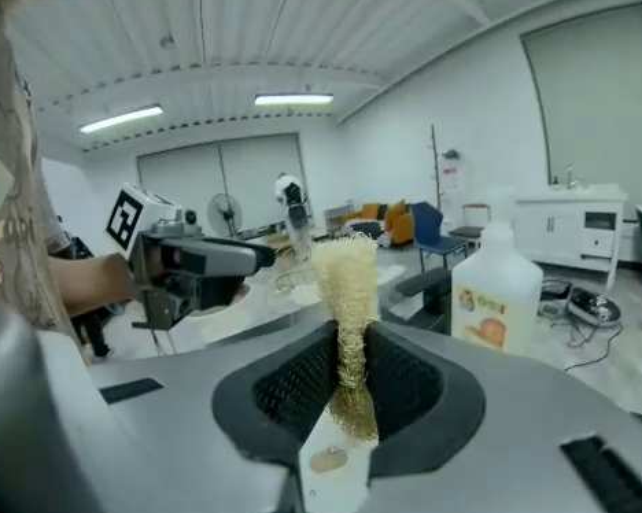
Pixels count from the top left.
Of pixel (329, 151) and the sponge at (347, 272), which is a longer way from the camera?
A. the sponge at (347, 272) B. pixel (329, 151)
B.
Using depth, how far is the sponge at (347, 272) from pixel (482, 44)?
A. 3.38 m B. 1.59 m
A.
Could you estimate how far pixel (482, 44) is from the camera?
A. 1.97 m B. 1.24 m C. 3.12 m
B.
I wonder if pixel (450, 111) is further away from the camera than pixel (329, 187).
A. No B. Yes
A.
